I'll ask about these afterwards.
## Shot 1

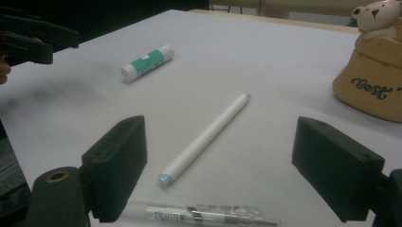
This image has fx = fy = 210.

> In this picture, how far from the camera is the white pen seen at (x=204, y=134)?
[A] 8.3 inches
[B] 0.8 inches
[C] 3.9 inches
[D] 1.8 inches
[A]
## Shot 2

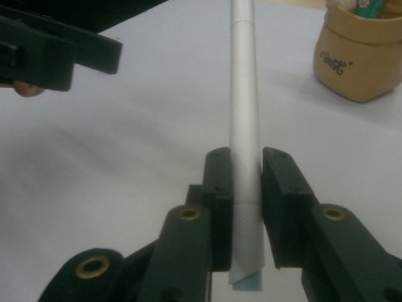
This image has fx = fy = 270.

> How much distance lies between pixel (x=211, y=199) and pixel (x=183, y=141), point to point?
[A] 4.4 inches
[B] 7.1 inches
[B]
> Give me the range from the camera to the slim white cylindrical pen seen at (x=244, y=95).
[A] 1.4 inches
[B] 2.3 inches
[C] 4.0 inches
[C]
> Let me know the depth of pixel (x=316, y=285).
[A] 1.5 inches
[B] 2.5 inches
[B]
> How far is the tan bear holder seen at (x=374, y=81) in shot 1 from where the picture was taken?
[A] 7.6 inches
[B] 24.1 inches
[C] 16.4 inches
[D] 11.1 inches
[A]
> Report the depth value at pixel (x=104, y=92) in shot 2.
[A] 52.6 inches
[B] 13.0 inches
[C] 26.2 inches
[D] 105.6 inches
[B]
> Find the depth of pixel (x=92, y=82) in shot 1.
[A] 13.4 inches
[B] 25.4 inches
[A]
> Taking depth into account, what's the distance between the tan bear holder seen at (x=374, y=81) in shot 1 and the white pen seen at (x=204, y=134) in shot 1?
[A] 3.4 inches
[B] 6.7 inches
[B]
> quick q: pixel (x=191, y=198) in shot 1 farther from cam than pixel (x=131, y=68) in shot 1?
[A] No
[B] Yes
[A]
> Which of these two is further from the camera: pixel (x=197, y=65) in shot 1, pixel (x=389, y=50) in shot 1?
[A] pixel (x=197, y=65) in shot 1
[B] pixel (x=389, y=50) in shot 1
[A]
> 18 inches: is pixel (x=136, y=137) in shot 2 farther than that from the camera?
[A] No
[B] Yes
[A]
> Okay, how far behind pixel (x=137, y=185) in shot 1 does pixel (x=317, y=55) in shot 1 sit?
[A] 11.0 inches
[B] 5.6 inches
[B]
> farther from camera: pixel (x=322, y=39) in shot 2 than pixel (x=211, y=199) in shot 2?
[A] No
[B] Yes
[B]
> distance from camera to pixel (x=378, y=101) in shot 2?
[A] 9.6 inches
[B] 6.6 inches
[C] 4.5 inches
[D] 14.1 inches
[A]
